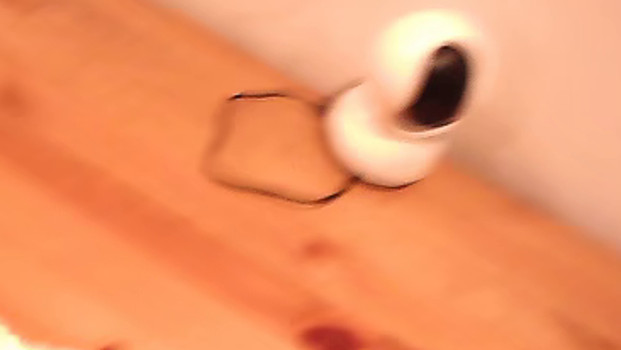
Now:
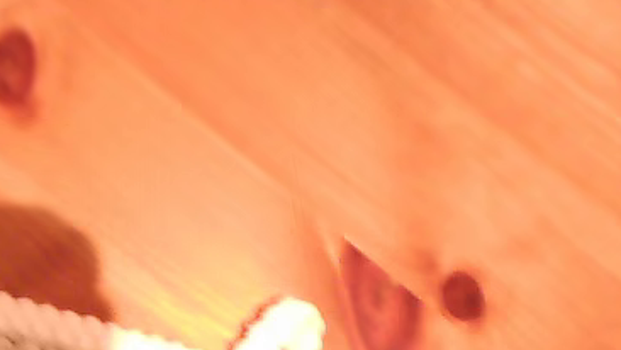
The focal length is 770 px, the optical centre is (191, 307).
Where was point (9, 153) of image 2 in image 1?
out of view
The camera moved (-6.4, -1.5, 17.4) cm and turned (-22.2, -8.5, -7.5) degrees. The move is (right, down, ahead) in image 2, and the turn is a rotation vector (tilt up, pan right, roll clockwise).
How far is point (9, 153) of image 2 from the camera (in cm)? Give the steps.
Match in image 1: out of view, so can't triangulate
Depth by eye: about 22.4 cm
